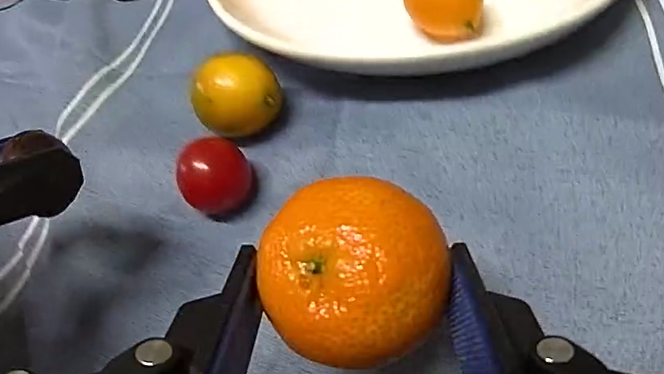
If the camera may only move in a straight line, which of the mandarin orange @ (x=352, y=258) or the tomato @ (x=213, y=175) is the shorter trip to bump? the mandarin orange
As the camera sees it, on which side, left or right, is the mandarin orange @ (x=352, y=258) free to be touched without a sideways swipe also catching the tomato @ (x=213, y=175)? right
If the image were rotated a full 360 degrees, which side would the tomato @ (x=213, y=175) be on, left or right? left
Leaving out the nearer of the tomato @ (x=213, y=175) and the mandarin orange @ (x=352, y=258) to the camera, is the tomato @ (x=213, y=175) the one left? yes
